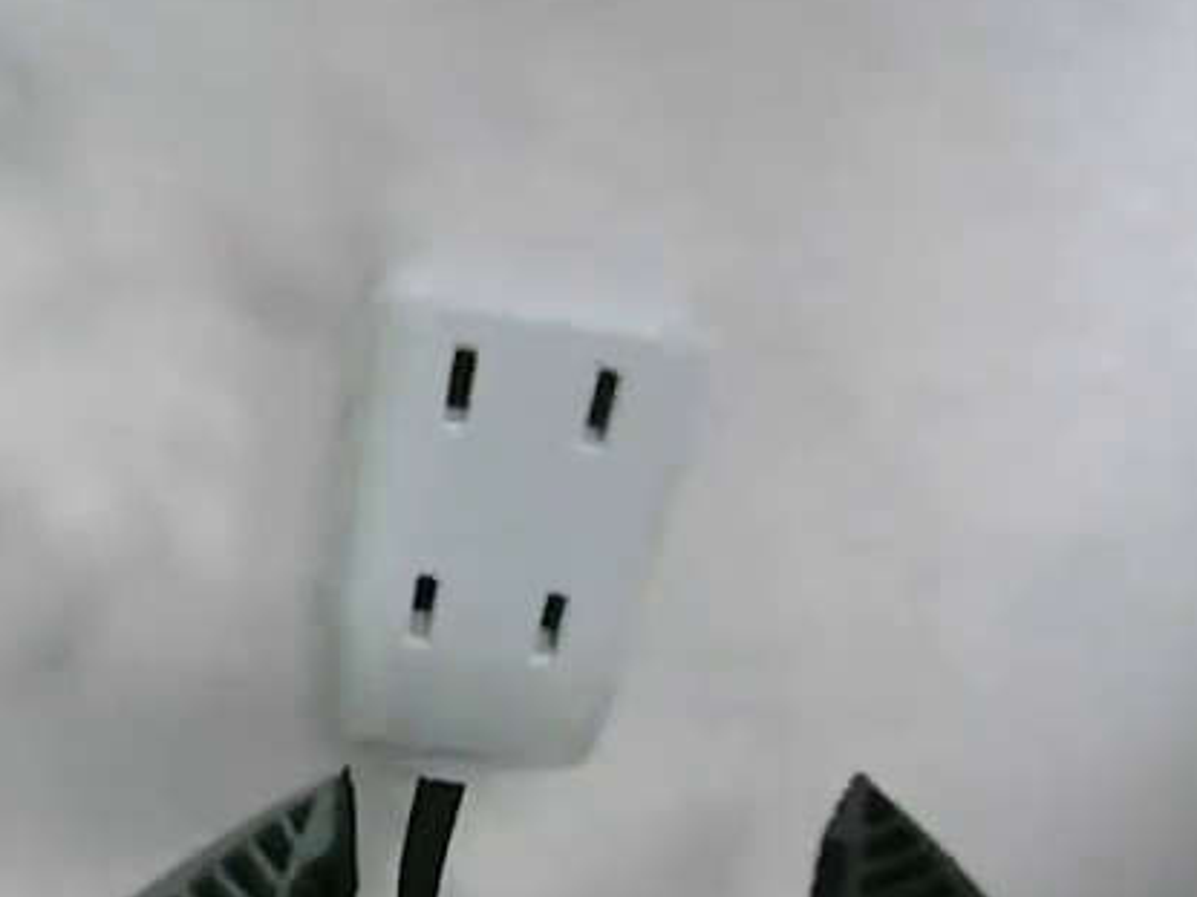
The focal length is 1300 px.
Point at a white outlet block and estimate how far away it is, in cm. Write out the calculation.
Position in the image: (520, 436)
Edge pixels: (350, 499), (647, 560)
Size in pixels = √((647 − 350)² + (560 − 499)²) = 303 px
Real size ≈ 3.1 cm
Distance = focal length × real size ÷ size in pixels = 1300 × 3.1 ÷ 303 = 13.3 cm
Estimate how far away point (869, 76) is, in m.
0.119
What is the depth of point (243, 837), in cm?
11.3
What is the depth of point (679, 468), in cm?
13.5
